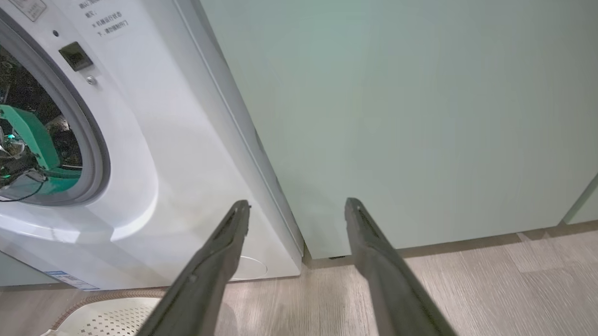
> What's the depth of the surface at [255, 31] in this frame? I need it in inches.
I'd estimate 7.2in.
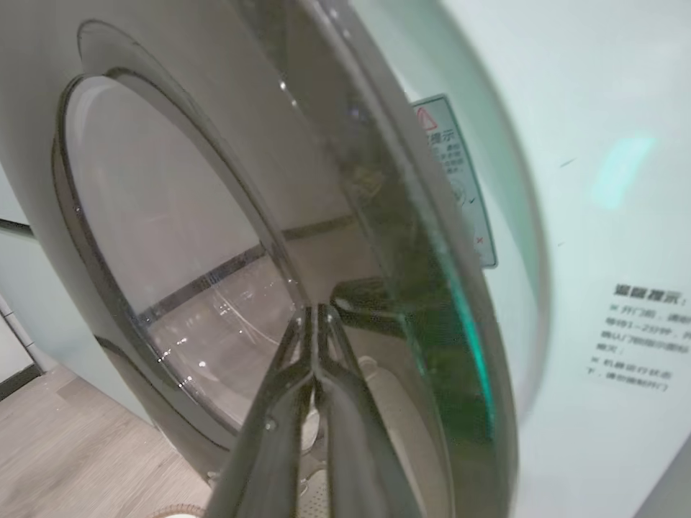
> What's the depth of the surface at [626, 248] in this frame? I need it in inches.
I'd estimate 4.9in.
